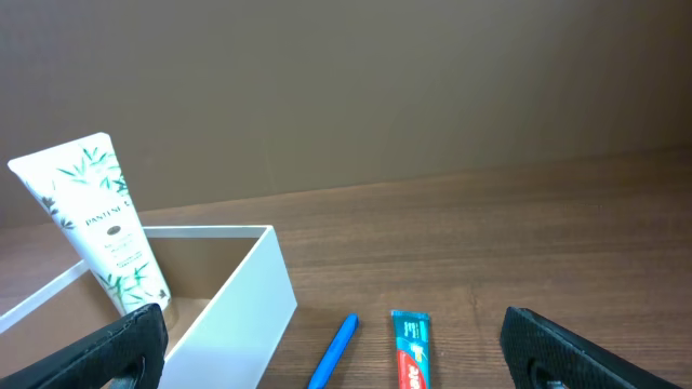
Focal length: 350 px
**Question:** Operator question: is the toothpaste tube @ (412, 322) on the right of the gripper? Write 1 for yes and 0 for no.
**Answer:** 1

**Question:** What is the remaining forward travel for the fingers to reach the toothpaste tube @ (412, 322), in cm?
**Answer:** about 16.9 centimeters

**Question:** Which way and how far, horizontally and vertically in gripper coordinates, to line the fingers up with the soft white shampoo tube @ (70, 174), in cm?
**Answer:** left by 23.3 centimeters, then down by 3.7 centimeters

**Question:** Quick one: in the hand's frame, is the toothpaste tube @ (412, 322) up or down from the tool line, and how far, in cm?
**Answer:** down by 16.7 centimeters

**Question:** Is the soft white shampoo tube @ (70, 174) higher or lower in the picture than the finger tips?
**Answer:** higher

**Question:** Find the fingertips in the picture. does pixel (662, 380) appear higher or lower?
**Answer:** lower

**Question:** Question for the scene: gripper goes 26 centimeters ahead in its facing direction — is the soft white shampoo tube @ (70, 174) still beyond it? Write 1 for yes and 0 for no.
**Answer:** 0

